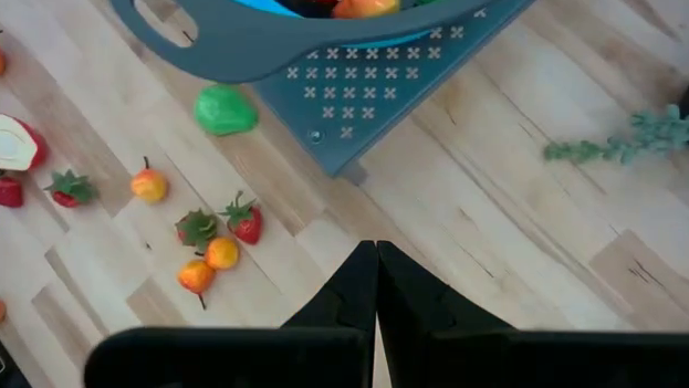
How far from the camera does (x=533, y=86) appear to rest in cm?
31.7

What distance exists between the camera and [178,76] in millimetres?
370

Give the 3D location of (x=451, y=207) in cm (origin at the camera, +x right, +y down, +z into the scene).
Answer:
(9.6, 1.2, 32.3)

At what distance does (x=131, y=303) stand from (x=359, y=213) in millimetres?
253

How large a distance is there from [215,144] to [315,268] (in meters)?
0.159

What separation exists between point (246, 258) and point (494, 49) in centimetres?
30.2

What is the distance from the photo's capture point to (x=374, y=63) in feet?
0.656

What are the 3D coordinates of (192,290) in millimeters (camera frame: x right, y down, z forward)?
(-142, 90, 334)

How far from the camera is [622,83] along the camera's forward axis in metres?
0.306

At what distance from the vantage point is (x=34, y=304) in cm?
38.1

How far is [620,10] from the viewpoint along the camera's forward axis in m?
0.309

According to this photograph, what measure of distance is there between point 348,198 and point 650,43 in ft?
0.952

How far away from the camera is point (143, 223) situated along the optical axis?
1.204 feet

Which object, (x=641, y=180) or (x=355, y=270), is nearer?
(x=355, y=270)

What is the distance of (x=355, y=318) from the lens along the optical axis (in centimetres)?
6.1

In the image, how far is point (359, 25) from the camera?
0.120m

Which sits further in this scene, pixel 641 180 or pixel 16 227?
pixel 16 227

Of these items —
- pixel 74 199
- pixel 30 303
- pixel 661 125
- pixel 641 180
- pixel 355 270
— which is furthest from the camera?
pixel 30 303

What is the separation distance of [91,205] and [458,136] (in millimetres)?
381

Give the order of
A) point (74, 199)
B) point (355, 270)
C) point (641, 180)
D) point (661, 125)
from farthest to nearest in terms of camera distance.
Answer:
point (74, 199)
point (641, 180)
point (661, 125)
point (355, 270)

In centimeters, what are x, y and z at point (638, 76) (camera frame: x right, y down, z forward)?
(25.1, -10.0, 30.4)

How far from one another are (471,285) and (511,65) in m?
0.199

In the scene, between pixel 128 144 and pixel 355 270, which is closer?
pixel 355 270
